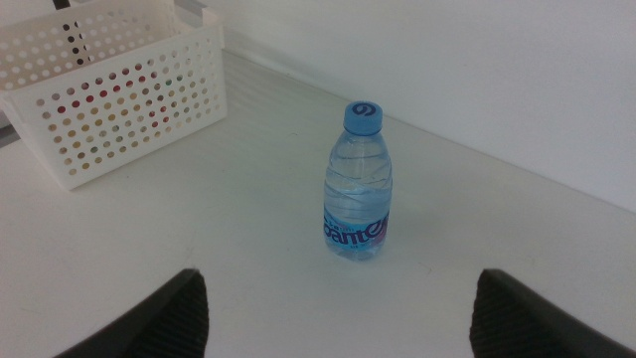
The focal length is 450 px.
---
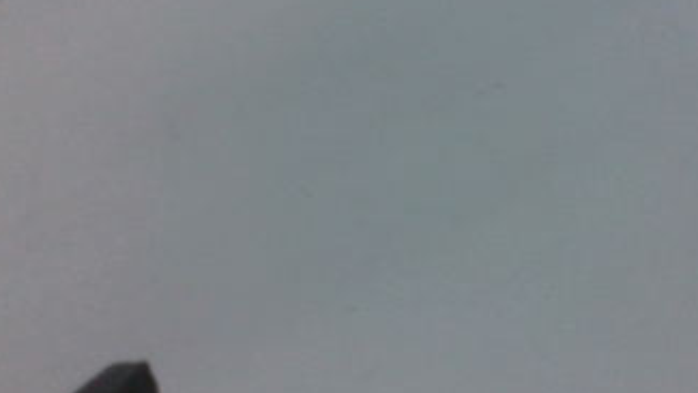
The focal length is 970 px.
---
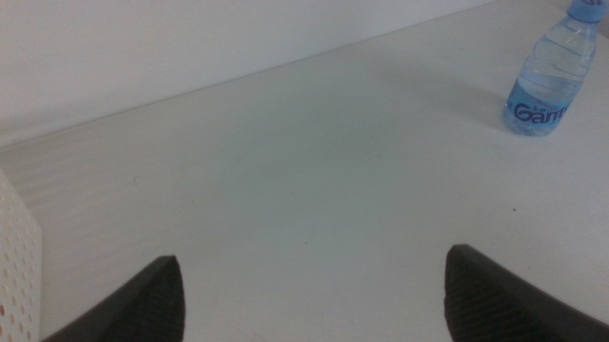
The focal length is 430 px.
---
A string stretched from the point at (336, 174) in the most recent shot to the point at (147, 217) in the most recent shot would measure 0.211 m.
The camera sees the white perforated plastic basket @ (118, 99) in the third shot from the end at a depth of 0.502 m.
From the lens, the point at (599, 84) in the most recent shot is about 0.588 m away.
